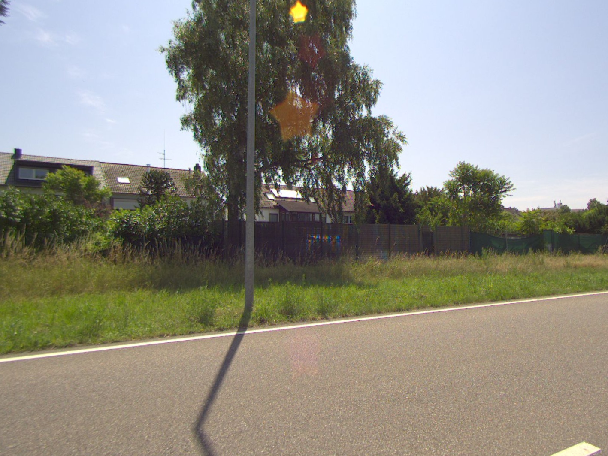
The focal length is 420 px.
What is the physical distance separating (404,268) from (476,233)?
46.6 feet

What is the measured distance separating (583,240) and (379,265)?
25.1 metres

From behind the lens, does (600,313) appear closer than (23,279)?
Yes

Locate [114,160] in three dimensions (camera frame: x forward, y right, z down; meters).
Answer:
(50.26, -22.21, -7.64)

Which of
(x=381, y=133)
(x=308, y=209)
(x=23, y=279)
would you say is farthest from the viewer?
(x=308, y=209)

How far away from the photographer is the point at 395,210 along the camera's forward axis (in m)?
25.1

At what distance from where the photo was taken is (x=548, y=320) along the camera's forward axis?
6887 mm

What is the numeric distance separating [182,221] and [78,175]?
81.8 feet

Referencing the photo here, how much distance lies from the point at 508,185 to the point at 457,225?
12.5 ft

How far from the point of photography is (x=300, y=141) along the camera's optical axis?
2136 cm

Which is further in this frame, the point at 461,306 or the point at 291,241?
the point at 291,241

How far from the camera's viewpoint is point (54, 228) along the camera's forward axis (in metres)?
15.9

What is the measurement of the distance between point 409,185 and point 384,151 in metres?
6.39

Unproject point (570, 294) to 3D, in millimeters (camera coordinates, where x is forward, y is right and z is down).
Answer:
(9780, 6282, 1506)

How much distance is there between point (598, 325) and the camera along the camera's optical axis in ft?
21.5

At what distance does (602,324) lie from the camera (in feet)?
21.7

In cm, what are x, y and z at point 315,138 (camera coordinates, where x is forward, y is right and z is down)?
(2173, 58, -445)

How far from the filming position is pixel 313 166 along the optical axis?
65.7ft

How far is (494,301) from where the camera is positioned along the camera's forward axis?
28.9 feet

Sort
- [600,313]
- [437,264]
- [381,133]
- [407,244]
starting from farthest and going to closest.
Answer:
[407,244]
[381,133]
[437,264]
[600,313]

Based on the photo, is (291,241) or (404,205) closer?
(291,241)

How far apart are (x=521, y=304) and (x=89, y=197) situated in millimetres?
39554

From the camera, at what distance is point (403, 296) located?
8468 mm
